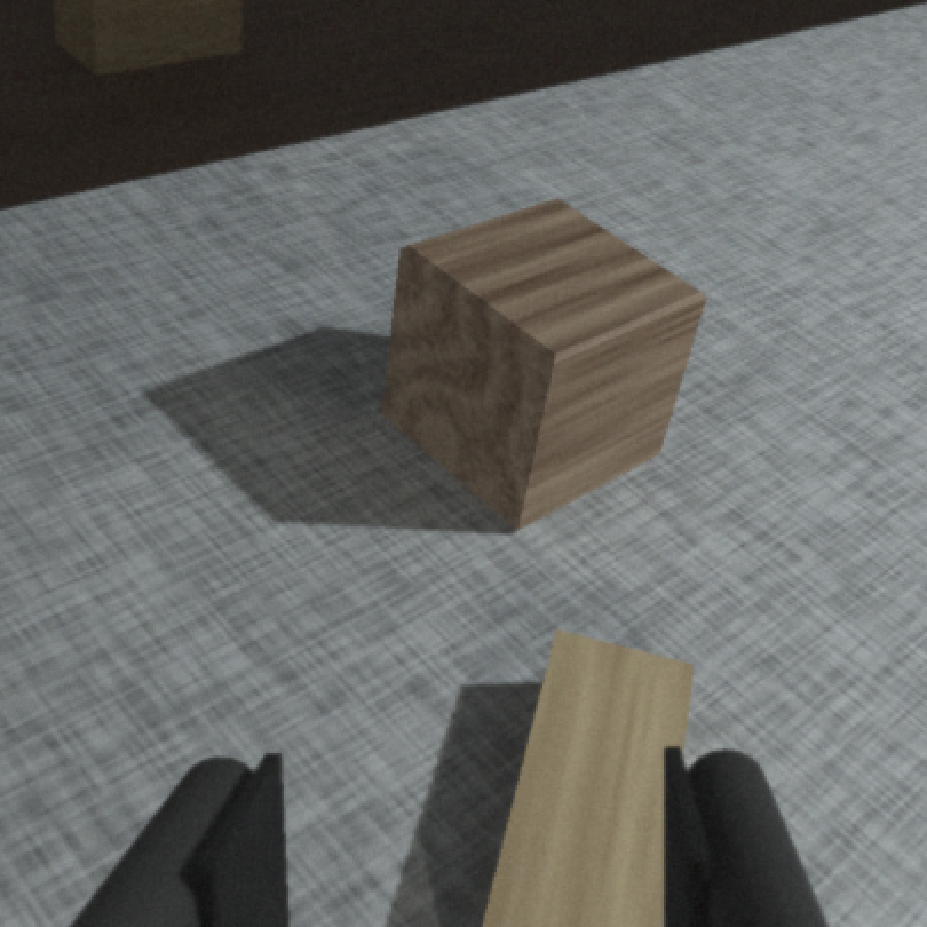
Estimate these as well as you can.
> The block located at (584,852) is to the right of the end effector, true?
Yep
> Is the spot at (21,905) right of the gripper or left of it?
For the spot at (21,905), it's left.
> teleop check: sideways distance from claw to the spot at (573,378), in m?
Best guess: 0.013 m to the right.
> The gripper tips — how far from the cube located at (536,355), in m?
Around 0.161 m to the cube located at (536,355).
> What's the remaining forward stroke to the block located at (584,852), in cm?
8.6 cm or so.
